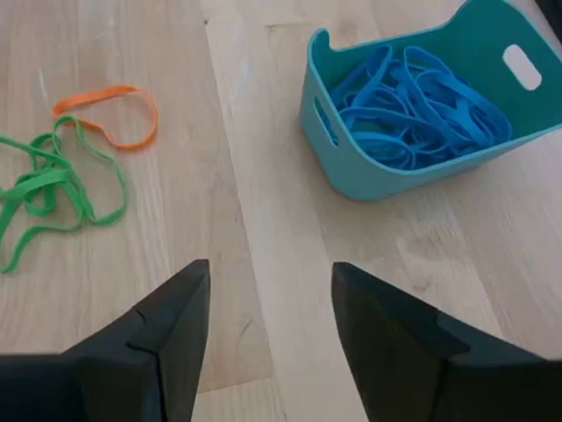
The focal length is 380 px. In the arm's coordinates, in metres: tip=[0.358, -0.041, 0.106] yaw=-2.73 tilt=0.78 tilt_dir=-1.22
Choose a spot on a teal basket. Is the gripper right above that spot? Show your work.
Teal basket: pixel (488, 27)
Where the gripper would land: (243, 328)
Offset right in the image ≈ 0.162 m
Offset up in the image ≈ 0.189 m
Image right, in the arm's axes = (cos(yaw), sin(yaw)) = (cos(-2.73), sin(-2.73)) = (-0.916, -0.400)
Image up, in the arm's axes = (-sin(yaw), cos(yaw)) = (0.400, -0.916)
Move = offset right × image right + offset up × image up = 0.162 × (-0.916, -0.400) + 0.189 × (0.400, -0.916) = (-0.073, -0.238) m
Target = tip + move = (0.358, -0.041) + (-0.073, -0.238) = (0.285, -0.279) m
Length of the move = √((-0.073)² + (-0.238)²) = 0.249 m
Lined up (within 0.02 m)? 0.249 ≥ 0.02, so no
